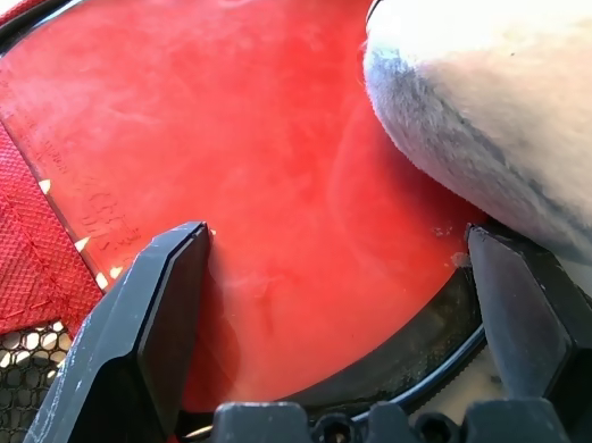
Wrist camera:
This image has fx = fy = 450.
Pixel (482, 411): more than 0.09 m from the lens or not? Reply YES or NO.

NO

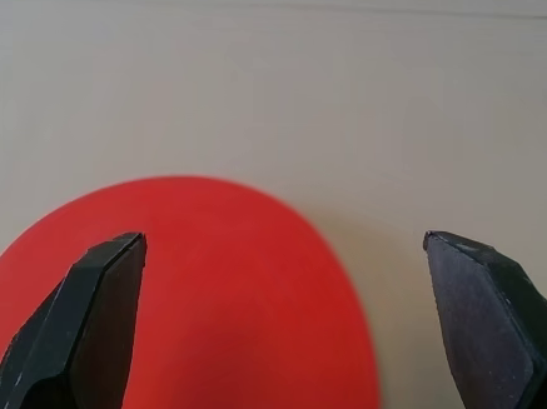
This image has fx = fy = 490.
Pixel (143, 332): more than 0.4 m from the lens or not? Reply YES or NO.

NO

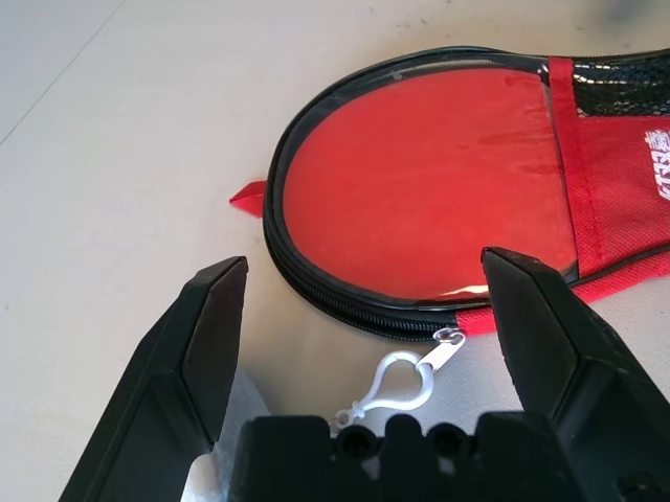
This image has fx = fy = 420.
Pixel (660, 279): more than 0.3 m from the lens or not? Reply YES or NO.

NO

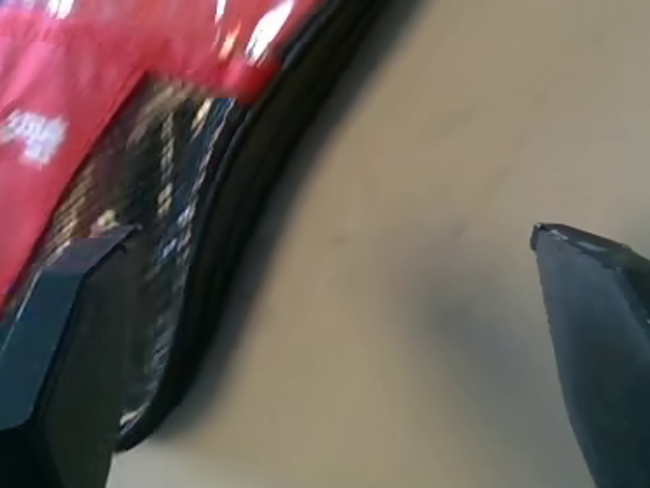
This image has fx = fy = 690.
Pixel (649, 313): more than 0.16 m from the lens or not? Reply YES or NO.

NO

